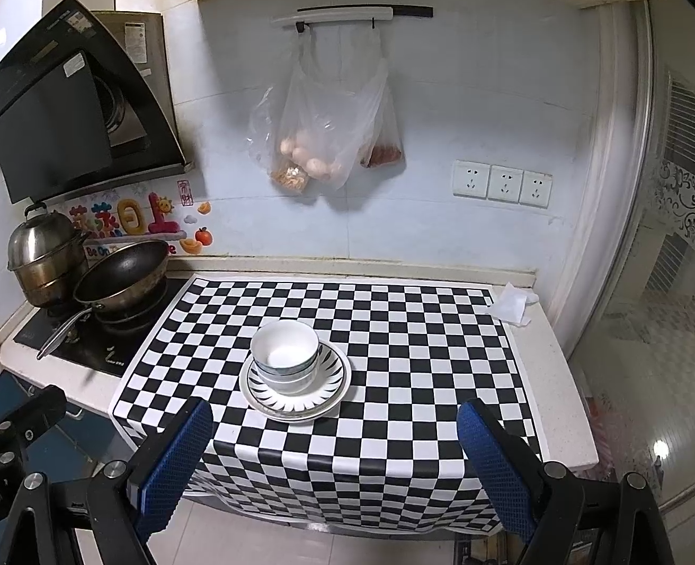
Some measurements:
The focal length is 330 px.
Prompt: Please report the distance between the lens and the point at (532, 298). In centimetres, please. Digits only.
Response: 78.2

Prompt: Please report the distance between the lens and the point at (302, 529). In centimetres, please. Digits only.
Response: 94.5

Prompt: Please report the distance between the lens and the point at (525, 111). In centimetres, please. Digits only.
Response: 60.5

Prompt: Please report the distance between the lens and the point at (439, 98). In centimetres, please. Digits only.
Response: 63.2

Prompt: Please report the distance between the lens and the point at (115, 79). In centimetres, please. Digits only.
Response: 48.6

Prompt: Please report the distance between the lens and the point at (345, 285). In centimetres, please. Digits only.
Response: 88.0

